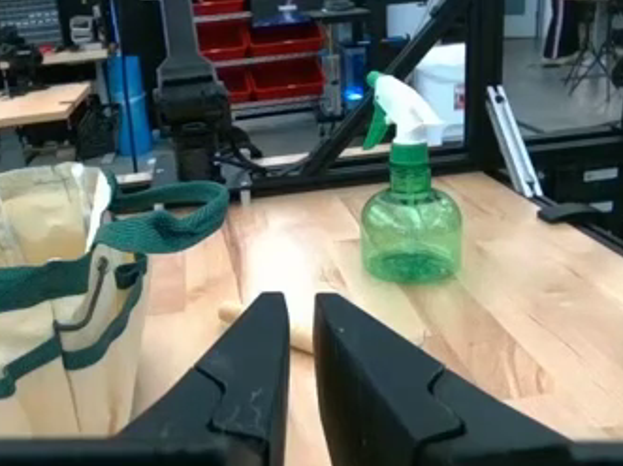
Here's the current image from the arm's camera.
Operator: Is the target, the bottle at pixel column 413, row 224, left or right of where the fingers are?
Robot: Right.
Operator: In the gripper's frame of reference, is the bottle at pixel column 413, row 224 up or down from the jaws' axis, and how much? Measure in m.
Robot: Down by 0.118 m.
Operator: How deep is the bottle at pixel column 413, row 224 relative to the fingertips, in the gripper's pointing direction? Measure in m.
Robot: Approx. 0.370 m.
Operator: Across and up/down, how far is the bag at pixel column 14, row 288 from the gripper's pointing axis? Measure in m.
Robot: Left by 0.109 m, then down by 0.060 m.
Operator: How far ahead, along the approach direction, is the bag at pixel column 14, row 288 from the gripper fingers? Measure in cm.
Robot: Approx. 13.4 cm.
